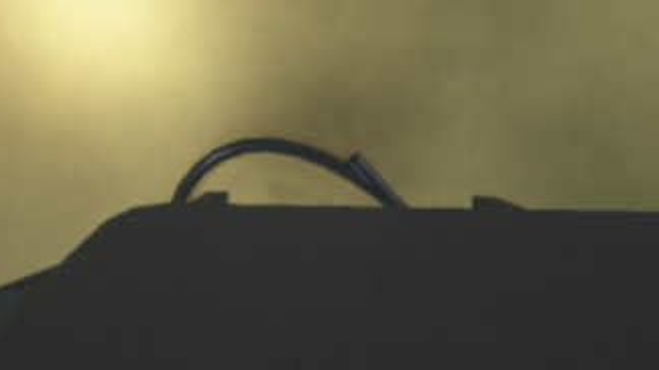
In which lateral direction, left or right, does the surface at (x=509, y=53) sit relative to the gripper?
Confirmed: right.

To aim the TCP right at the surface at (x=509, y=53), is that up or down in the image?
Camera frame says up.

